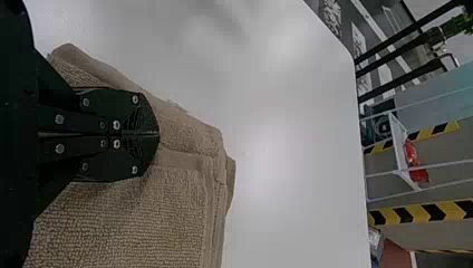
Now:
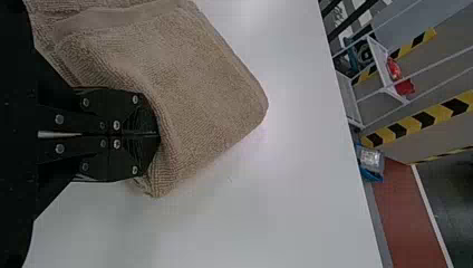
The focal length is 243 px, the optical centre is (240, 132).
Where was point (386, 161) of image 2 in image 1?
[385, 242]
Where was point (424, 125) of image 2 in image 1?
[433, 218]
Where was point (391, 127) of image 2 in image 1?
[396, 210]
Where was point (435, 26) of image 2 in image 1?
[459, 120]
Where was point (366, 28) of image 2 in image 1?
[388, 102]
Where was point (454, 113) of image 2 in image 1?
[467, 215]
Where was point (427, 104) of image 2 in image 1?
[440, 197]
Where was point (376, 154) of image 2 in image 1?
[376, 235]
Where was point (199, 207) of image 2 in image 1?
out of view
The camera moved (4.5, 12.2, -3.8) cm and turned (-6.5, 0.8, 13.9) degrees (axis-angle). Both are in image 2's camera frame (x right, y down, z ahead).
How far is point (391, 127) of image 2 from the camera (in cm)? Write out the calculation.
Same point in image 1: (396, 210)
Lens distortion: small
With the camera's turn undone = (396, 210) rotated by (6.5, -0.8, -13.9) degrees = (399, 143)
Parallax in y = 143 - 127 = 16 px
Pixels from centre = 143 - 132 = 11 px
Depth = (focal length * move down - pixels from centre * move ahead) / parallax = (243 * 12.2 - 11 * (-3.8)) / 16 = (2964.6 - (-41.8)) / 16 = 3006.4 / 16 = 187.9 cm
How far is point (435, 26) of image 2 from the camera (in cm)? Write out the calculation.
Same point in image 1: (459, 120)
Lens distortion: small
With the camera's turn undone = (459, 120) rotated by (6.5, -0.8, -13.9) degrees = (445, 40)
Parallax in y = 40 - 26 = 14 px
Pixels from centre = 40 - 132 = -92 px
Depth = (focal length * move down - pixels from centre * move ahead) / parallax = (243 * 12.2 - (-92) * (-3.8)) / 14 = (2964.6 - 349.6) / 14 = 2615 / 14 = 186.8 cm
